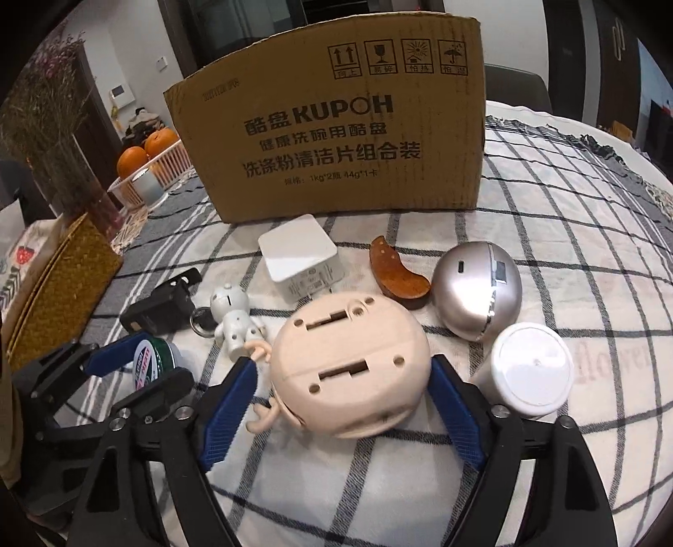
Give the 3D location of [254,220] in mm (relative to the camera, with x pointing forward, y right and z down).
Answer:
(226, -80, -65)

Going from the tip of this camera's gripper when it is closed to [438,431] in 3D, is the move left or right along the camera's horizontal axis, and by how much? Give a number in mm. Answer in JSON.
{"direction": "right", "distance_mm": 45}

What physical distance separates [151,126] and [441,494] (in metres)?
2.128

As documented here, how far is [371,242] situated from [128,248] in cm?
36.0

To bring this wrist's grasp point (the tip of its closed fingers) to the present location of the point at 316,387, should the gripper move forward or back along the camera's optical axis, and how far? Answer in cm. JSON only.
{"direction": "back", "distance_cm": 3.5}

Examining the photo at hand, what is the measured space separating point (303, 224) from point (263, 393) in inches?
4.47

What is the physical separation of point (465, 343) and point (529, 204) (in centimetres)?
16.0

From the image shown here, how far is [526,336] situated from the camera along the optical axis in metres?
0.081

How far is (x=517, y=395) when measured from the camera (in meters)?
0.070

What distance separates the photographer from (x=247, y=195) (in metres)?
0.202

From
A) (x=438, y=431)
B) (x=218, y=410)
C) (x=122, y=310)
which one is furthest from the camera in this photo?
(x=122, y=310)

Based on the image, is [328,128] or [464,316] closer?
[464,316]

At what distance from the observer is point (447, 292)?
0.394ft

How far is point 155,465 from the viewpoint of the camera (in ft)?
0.345

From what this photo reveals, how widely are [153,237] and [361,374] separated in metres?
0.341

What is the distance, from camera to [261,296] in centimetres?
17.4

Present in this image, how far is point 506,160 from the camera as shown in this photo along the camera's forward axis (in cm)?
23.4

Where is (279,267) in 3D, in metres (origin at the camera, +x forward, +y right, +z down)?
(0.155, -0.037, -0.014)

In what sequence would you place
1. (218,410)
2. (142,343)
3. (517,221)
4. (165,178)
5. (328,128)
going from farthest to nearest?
(165,178)
(517,221)
(328,128)
(142,343)
(218,410)

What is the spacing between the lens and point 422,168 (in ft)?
0.527

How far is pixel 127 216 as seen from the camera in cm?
40.4

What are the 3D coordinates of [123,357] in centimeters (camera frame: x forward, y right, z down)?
(12.6, -14.7, 4.6)

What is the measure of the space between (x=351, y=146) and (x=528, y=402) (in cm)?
17.4

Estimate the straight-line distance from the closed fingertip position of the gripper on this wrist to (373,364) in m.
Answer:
0.037

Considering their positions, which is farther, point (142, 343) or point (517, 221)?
point (517, 221)

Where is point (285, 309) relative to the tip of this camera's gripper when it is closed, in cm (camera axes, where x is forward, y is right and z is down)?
(3.4, -3.6, -2.4)

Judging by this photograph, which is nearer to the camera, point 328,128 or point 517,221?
point 328,128
